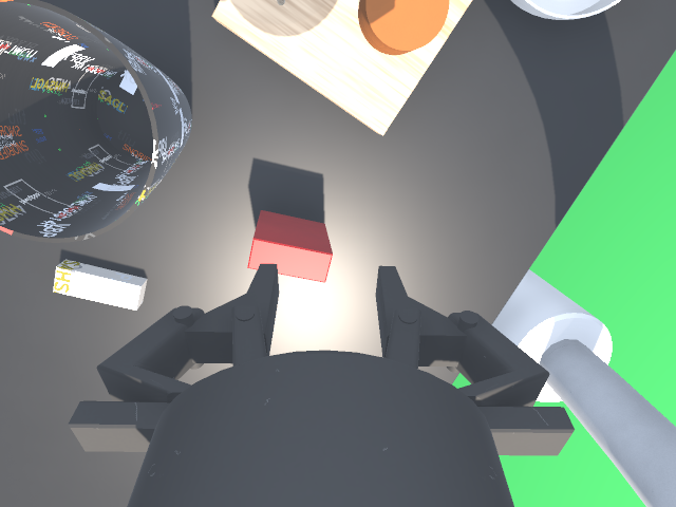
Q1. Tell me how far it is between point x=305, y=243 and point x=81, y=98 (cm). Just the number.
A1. 16

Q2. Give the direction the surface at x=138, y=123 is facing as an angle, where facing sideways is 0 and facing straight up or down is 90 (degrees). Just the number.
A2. 90

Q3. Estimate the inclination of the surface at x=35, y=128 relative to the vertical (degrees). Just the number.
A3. 7

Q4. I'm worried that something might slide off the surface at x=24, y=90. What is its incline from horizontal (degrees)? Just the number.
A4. 83

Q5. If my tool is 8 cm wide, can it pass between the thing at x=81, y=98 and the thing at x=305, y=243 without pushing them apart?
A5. no

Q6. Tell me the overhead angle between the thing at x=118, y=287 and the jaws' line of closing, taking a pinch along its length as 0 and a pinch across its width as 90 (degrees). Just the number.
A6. 17

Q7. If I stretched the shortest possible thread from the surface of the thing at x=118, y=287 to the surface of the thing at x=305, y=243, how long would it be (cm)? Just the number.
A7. 9

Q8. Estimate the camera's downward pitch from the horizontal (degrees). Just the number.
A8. 69

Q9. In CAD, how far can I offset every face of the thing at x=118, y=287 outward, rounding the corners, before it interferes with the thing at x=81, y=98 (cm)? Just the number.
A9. 8

